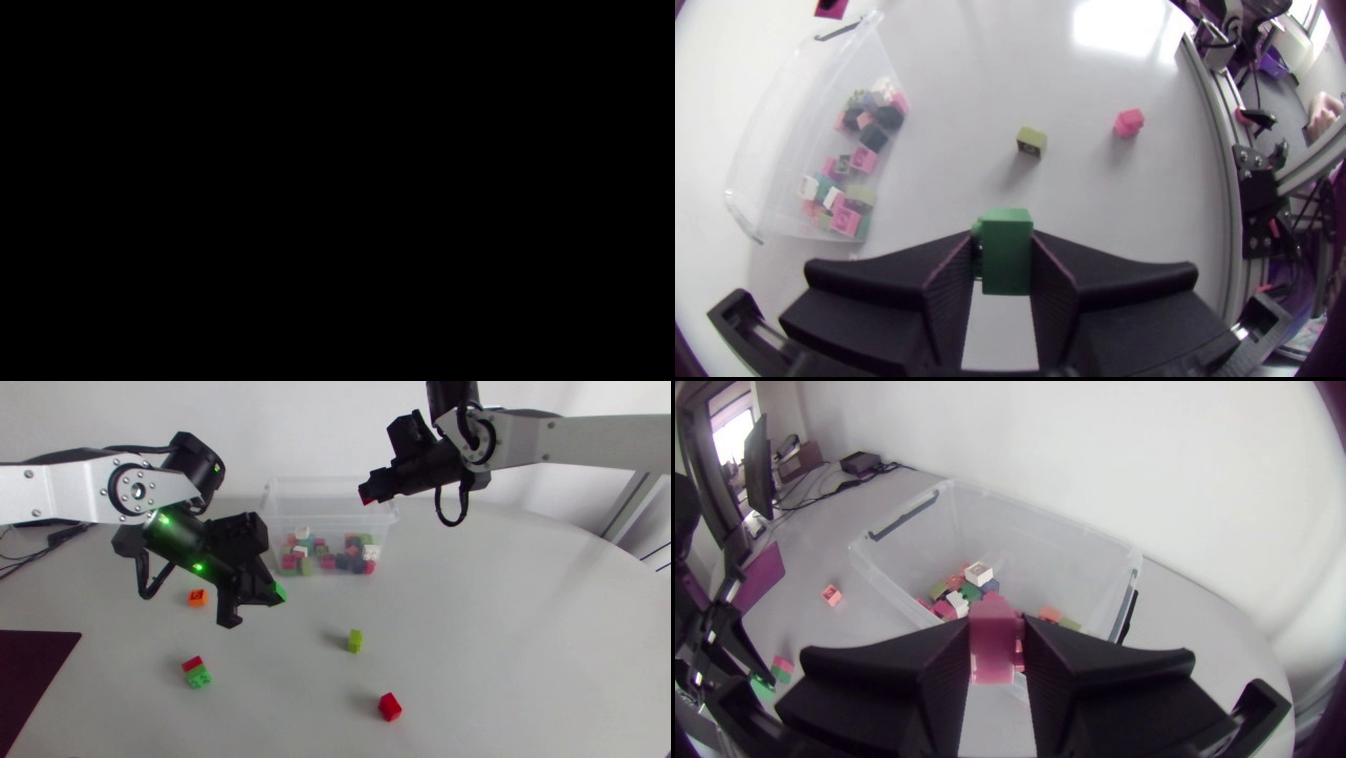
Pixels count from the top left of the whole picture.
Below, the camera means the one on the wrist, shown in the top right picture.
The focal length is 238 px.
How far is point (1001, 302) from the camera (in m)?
0.23
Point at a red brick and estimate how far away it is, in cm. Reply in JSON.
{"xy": [1127, 124], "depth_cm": 25.5}
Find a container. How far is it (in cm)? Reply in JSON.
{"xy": [813, 121], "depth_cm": 15.7}
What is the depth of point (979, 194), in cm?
28.1
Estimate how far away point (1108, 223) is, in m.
0.24
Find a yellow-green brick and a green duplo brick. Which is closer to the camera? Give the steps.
Yellow-green brick: at (1031, 142), depth ≈ 26.3 cm
Green duplo brick: at (1002, 257), depth ≈ 8.5 cm
Depths: 8.5 < 26.3
Answer: green duplo brick
